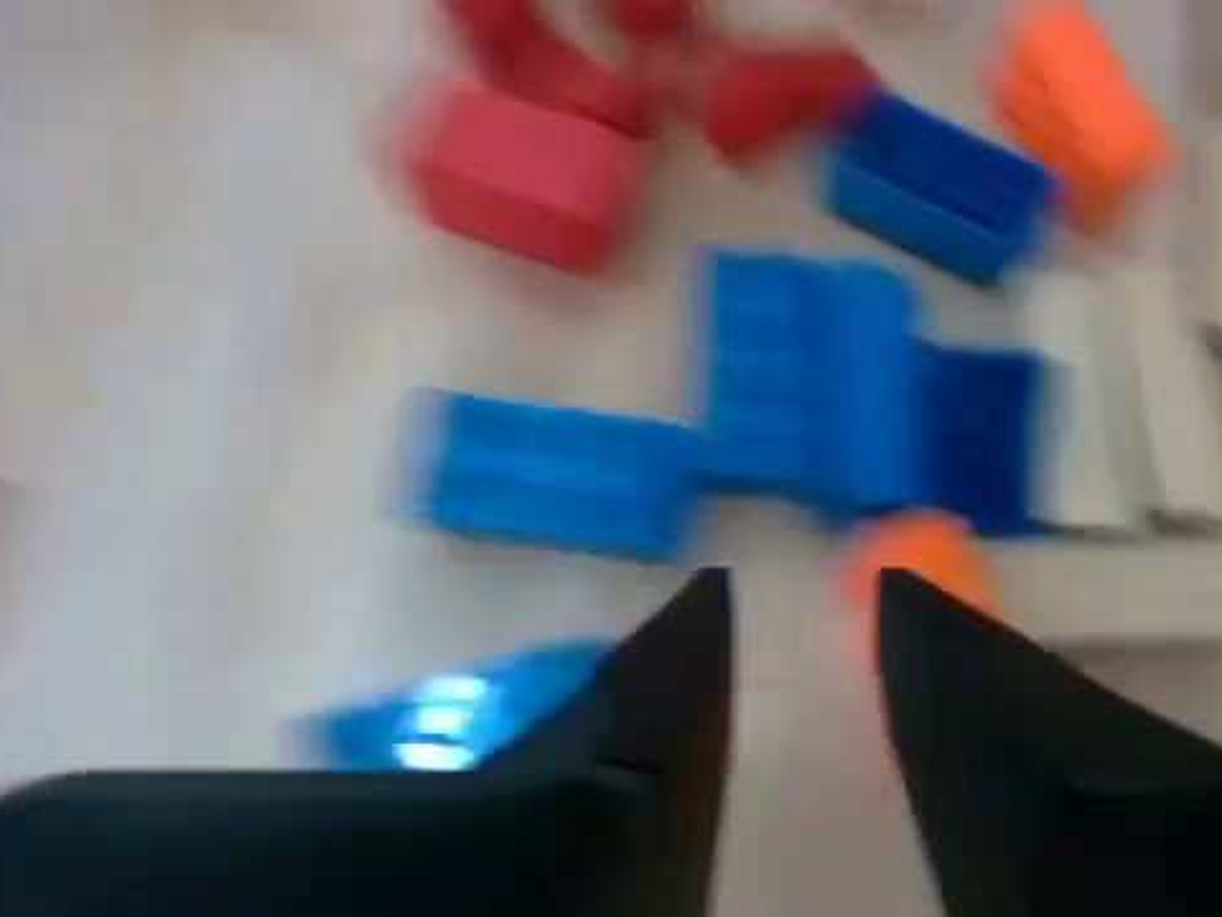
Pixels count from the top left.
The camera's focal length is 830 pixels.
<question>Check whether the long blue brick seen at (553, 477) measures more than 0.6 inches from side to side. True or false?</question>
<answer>True</answer>
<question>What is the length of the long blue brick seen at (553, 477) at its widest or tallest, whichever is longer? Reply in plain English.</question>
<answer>It's 2.6 inches long.</answer>
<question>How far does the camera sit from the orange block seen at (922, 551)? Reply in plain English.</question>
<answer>I'd estimate 7.4 inches.</answer>
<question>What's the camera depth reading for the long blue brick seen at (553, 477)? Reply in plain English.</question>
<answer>Its depth is about 7.5 inches.</answer>
